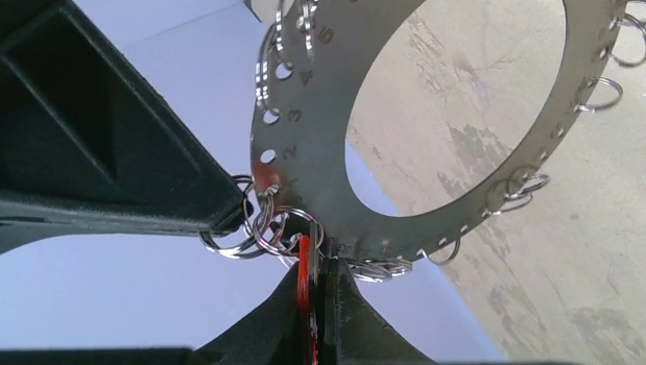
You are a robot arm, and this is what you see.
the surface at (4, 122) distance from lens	13 cm.
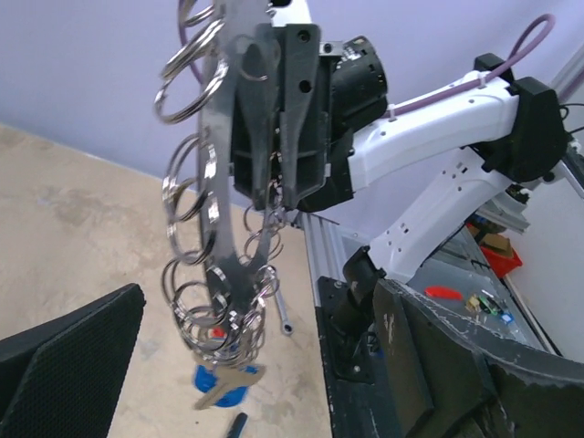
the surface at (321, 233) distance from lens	85 cm.
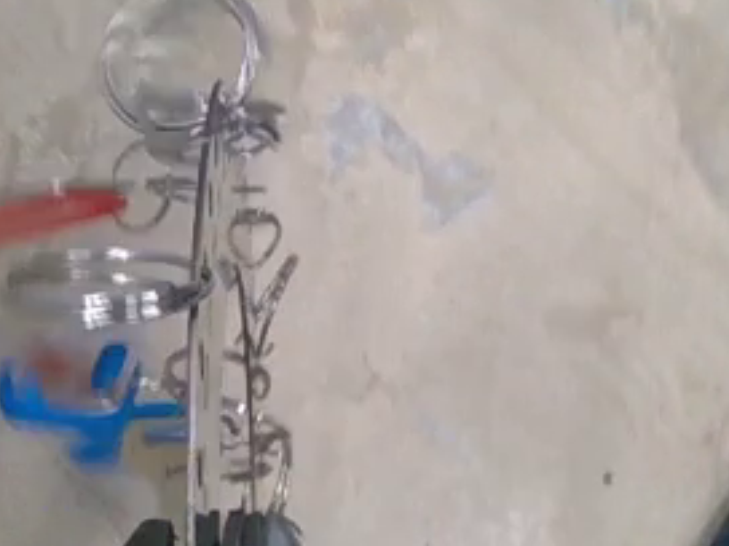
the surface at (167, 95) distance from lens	36 cm.
